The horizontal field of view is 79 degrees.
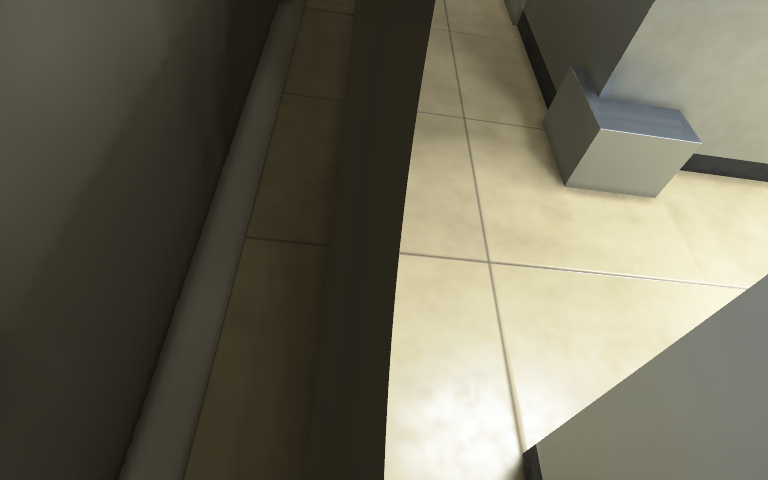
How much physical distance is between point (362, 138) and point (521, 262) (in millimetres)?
1177

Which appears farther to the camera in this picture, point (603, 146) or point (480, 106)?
point (480, 106)

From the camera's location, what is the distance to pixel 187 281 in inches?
39.51

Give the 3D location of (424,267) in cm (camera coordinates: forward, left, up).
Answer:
(112.4, -9.8, -6.6)

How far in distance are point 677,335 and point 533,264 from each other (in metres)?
0.369

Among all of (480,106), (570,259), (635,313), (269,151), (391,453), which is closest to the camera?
(391,453)

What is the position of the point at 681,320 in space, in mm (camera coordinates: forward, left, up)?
(1146, -732, -198)

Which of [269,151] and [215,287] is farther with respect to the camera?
[269,151]

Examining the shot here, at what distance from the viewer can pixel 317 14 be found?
1.842 metres

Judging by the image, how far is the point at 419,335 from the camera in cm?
100.4

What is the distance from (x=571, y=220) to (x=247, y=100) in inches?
40.44

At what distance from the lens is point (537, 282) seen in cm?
115.0

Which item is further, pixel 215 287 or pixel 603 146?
pixel 603 146

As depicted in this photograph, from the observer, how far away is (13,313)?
45.5cm

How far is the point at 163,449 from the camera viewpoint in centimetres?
79.3

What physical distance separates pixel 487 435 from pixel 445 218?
0.556 meters

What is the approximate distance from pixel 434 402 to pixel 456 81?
1193 millimetres

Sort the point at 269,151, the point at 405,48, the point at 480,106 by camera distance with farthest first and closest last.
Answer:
1. the point at 480,106
2. the point at 269,151
3. the point at 405,48

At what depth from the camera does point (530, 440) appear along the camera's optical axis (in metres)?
0.897

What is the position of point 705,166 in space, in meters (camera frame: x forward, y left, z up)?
(1.542, -1.064, 0.243)

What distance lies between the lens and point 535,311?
109.3cm

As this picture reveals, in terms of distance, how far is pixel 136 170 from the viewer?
701 millimetres

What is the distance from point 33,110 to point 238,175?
77.6 cm
